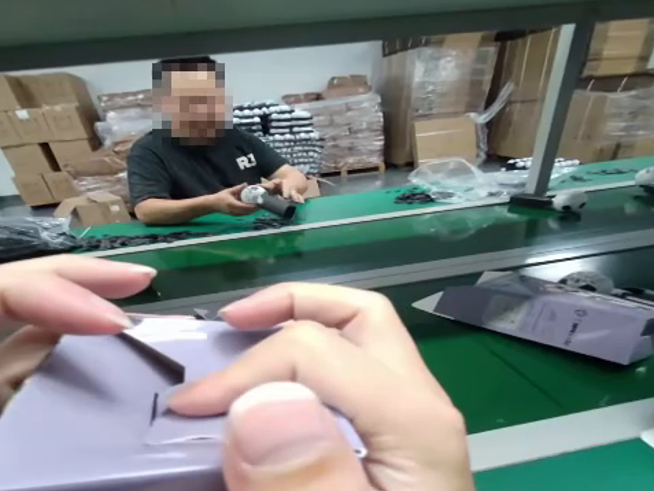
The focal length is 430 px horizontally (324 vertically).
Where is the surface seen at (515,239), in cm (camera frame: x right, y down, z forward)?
(53.5, -1.5, 129.2)

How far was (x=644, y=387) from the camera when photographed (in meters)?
0.417

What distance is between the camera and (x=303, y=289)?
0.406ft

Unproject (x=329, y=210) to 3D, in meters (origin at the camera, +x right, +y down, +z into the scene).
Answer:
(0.006, -0.127, 1.286)

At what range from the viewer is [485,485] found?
0.286 meters

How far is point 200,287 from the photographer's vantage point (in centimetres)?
150.3

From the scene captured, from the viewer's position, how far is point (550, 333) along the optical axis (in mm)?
469

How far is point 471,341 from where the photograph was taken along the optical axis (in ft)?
1.654

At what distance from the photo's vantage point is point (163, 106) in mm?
1190

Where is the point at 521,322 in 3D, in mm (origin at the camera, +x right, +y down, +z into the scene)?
(225, 118, 497)

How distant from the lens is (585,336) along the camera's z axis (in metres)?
0.443

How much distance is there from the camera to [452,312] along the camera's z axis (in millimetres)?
563
